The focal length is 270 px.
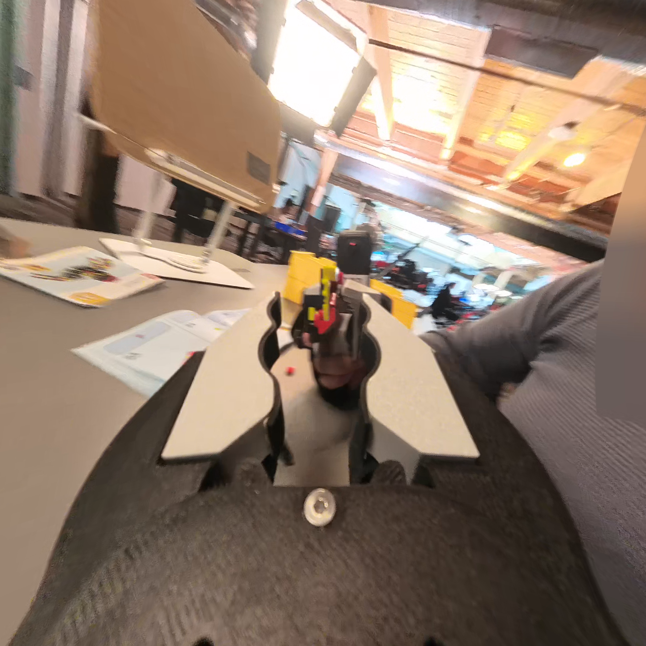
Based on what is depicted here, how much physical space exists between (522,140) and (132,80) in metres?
5.62

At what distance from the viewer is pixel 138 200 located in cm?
459.8

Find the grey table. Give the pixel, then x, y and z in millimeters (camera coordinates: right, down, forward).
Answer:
(52, 384), at (-174, 40, 174)

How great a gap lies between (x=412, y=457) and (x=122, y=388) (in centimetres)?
20.9

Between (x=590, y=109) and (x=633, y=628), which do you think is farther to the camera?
(x=590, y=109)

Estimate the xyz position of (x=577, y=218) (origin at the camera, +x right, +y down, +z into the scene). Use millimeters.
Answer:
(4498, -1838, 4783)

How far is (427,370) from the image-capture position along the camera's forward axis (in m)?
0.09

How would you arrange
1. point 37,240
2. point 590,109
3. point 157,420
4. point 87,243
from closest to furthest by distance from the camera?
point 157,420, point 37,240, point 87,243, point 590,109

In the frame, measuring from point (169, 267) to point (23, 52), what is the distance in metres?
4.02

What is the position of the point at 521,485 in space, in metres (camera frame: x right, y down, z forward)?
(0.042, 0.034, 0.057)

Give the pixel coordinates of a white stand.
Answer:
[181, 258]

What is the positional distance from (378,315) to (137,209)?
610.0 centimetres

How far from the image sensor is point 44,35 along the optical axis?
2558 mm

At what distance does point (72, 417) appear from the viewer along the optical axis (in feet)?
0.52

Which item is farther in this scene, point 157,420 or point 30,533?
point 30,533

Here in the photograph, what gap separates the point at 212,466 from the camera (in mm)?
61

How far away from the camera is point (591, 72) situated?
2559mm

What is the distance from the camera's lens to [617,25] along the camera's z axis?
63.12 inches

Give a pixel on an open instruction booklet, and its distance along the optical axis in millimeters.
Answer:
[150, 346], 235 millimeters

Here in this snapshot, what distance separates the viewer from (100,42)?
309 millimetres
